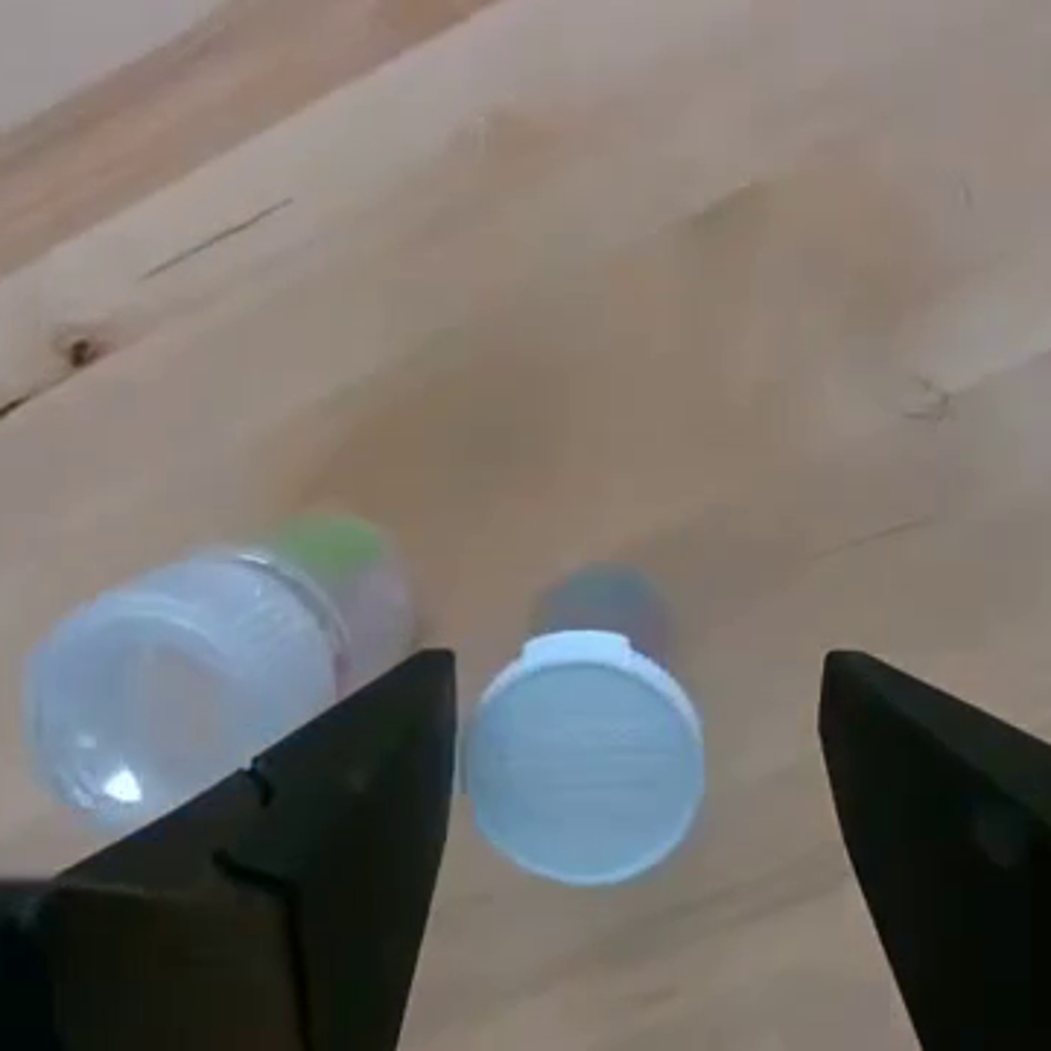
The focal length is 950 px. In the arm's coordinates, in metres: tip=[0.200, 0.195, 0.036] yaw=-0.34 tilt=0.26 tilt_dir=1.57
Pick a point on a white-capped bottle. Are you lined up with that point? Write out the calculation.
White-capped bottle: at (585, 766)
Where the gripper would land: (656, 697)
Gap right in the image ≈ -0.008 m
Gap up in the image ≈ -0.006 m
Image right, in the arm's axes = (cos(yaw), sin(yaw)) = (cos(-0.34), sin(-0.34)) = (0.943, -0.333)
Image up, in the arm's axes = (-sin(yaw), cos(yaw)) = (0.333, 0.943)
Move = gap right × image right + gap up × image up = -0.008 × (0.943, -0.333) + (-0.006) × (0.333, 0.943) = (-0.010, -0.003) m
Target = tip + move = (0.200, 0.195) + (-0.010, -0.003) = (0.190, 0.192) m
Distance to move = √((-0.010)² + (-0.003)²) = 0.010 m
Lined up (within 0.02 m)? 0.010 < 0.02, so yes
